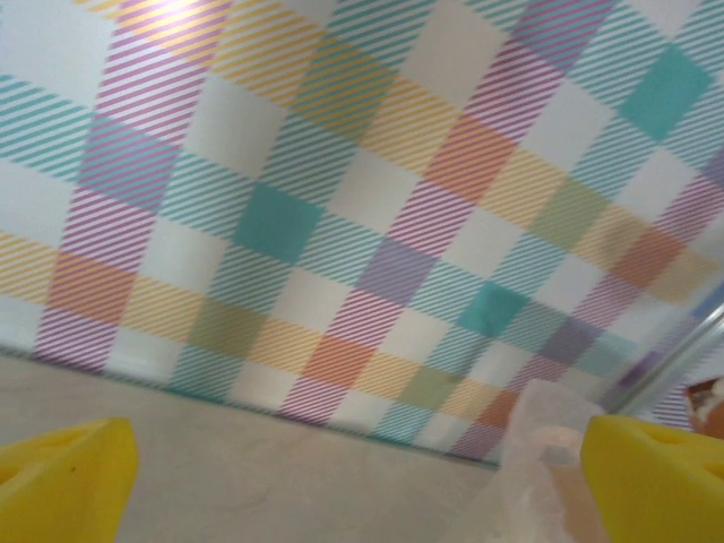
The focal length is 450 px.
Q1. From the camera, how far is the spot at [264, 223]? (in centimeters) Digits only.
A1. 53.9

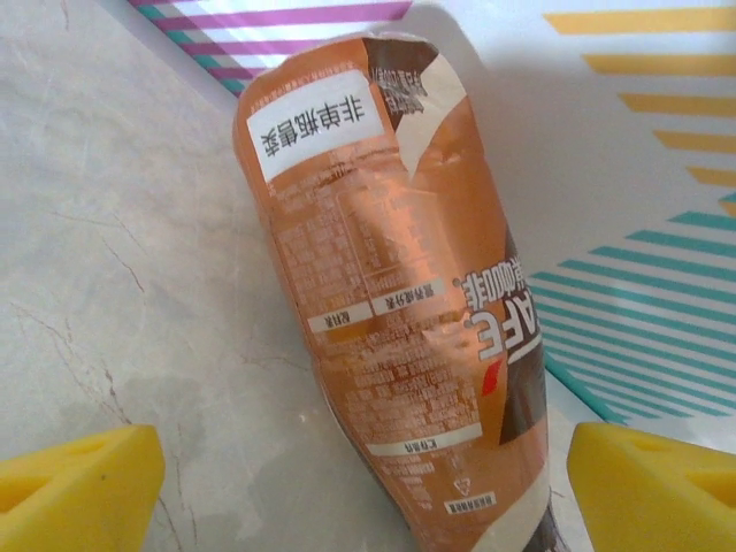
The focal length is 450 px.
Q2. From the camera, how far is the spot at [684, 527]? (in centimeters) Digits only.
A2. 6.2

